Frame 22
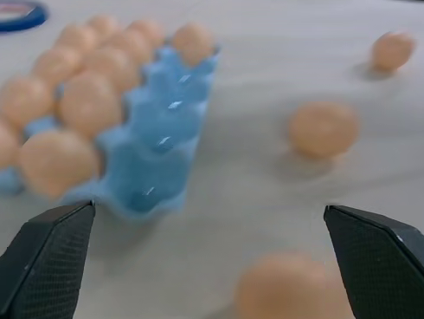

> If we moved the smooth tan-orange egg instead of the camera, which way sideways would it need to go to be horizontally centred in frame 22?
left
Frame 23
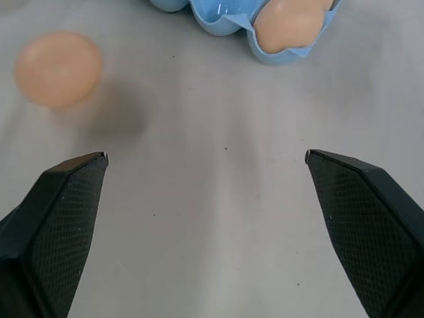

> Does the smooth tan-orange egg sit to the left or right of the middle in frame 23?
left
